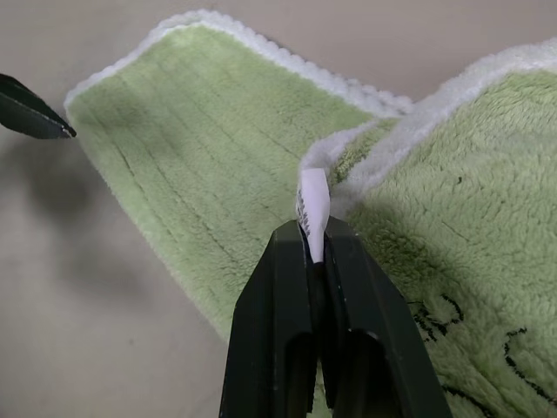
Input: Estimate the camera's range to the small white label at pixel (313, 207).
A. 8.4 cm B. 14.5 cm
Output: A
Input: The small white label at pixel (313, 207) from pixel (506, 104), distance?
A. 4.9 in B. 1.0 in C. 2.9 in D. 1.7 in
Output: C
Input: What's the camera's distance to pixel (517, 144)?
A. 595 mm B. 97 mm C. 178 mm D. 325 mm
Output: B
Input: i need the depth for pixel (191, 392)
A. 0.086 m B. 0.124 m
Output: B
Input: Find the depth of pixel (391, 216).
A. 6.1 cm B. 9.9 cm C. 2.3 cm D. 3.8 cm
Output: B
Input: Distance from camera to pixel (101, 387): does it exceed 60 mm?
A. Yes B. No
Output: A
